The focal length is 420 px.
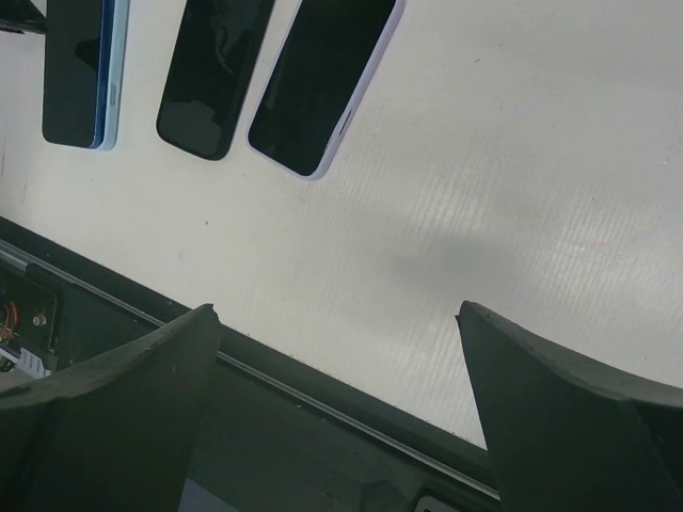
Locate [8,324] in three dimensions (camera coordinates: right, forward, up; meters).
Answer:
(-0.381, 0.470, -0.072)

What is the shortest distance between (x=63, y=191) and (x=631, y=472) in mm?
511

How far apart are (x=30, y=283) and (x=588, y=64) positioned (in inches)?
21.67

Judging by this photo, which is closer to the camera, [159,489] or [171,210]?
[159,489]

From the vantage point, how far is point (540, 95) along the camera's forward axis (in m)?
0.27

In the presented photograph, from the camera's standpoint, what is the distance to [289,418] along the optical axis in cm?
35.8

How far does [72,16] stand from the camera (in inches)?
14.88

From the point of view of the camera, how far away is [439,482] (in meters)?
0.32

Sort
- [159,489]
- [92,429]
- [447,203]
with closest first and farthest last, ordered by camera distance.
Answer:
[92,429] < [159,489] < [447,203]

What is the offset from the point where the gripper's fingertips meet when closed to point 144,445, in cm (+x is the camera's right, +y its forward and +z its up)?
(-4.3, -5.6, -2.4)

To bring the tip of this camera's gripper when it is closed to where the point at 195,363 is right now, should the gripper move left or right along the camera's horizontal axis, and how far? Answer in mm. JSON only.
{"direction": "left", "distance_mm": 43}

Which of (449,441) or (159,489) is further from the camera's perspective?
(449,441)

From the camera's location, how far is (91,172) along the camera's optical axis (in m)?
0.41

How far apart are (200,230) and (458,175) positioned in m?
0.23

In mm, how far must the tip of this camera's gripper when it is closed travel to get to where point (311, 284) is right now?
192

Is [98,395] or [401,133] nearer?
[98,395]

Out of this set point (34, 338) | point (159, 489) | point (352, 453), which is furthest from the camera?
point (34, 338)

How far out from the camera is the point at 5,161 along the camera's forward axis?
0.46 metres

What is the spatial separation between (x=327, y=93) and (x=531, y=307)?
0.690 ft

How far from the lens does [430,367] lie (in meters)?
0.31

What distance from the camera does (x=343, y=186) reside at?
32.0 centimetres

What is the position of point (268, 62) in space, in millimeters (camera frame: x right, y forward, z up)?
(-59, 330, 159)

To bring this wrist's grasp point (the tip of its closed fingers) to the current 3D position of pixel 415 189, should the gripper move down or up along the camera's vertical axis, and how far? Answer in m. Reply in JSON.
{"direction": "up", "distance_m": 0.070}

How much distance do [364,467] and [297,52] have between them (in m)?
0.33

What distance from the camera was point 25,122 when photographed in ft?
1.45

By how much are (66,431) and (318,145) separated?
272 mm

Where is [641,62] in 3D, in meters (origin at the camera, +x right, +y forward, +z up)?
(0.177, 0.244, 0.118)
